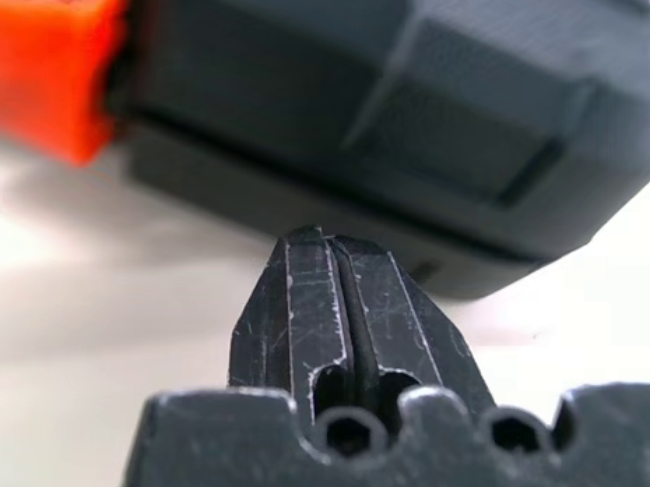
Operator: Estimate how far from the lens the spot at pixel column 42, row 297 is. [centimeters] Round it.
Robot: 10 centimeters.
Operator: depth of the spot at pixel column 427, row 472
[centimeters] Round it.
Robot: 5 centimeters.
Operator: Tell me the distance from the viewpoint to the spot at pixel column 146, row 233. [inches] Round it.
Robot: 4 inches.
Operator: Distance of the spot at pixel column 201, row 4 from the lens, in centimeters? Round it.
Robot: 7 centimeters.
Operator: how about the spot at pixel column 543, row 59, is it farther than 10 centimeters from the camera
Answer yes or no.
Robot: No.
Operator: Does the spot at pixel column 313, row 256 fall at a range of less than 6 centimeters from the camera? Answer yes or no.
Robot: No.
